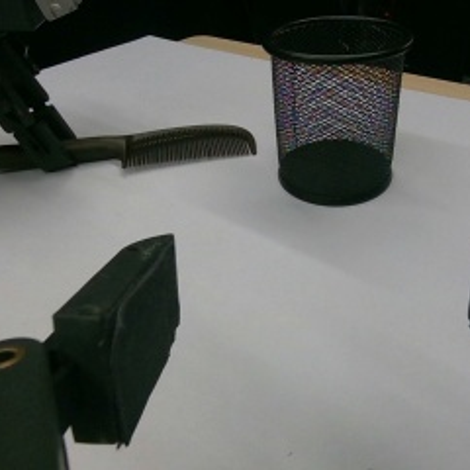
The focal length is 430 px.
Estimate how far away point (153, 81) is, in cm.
48.3
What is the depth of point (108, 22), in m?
1.33
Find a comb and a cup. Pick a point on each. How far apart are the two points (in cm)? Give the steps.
Comb: pixel (210, 141), depth ≈ 35.0 cm
Cup: pixel (324, 104), depth ≈ 24.4 cm
Offset in the image plane ≈ 8.4 cm
Depth offset = 35.0 - 24.4 = 10.6 cm
Total distance = sqrt(offset in the image plane^2 + depth offset^2) = sqrt(8.4^2 + 10.6^2) = 13.5 cm
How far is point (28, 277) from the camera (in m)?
0.25
